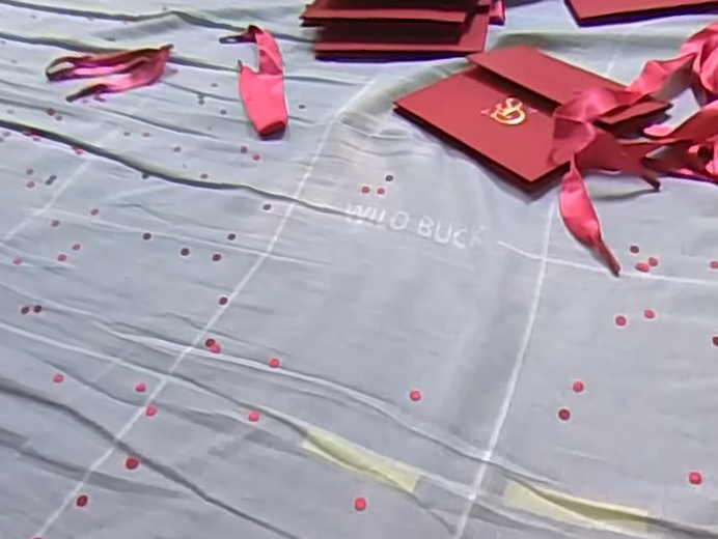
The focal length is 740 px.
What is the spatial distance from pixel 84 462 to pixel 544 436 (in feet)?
0.70

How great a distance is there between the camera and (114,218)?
0.49m

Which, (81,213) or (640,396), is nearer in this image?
(640,396)

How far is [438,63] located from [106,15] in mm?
379

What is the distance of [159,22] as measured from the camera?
0.72 metres

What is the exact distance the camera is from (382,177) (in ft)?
1.63

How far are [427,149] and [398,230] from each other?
0.284 ft

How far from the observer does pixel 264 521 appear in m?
0.32

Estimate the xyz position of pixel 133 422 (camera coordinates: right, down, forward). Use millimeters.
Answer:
(-111, 75, 363)

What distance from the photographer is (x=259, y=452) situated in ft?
1.12

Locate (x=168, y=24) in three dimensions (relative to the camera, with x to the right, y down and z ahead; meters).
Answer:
(-0.184, -0.238, 0.715)

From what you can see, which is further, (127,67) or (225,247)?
(127,67)

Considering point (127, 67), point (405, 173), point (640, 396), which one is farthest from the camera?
point (127, 67)

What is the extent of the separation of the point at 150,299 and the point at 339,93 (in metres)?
0.24

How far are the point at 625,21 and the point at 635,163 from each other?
22.2 centimetres

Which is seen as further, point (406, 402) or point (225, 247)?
point (225, 247)

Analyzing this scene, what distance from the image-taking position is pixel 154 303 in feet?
1.38

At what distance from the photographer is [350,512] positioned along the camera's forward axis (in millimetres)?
317

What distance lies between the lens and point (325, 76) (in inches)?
23.83

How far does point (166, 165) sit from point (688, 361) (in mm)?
364

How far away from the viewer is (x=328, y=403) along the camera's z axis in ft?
1.17

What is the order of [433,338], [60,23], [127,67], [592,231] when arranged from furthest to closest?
[60,23], [127,67], [592,231], [433,338]

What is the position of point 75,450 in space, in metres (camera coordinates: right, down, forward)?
(-0.136, 0.087, 0.352)
